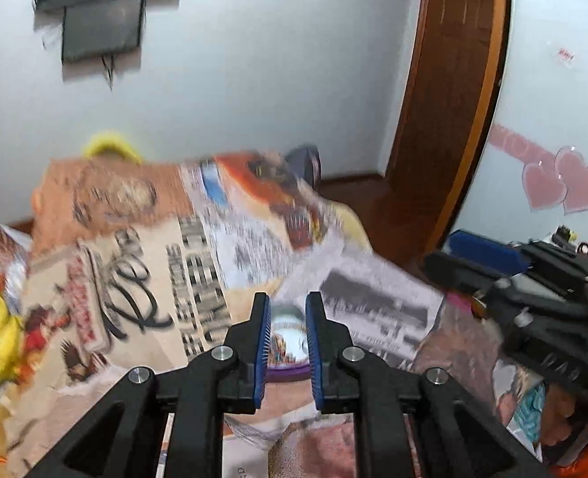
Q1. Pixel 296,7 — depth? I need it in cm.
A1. 113.5

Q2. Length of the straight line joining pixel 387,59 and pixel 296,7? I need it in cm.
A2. 85.2

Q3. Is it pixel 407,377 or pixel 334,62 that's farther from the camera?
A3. pixel 334,62

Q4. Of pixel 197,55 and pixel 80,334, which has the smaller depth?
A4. pixel 80,334

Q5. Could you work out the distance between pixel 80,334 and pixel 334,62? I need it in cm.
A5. 182.5

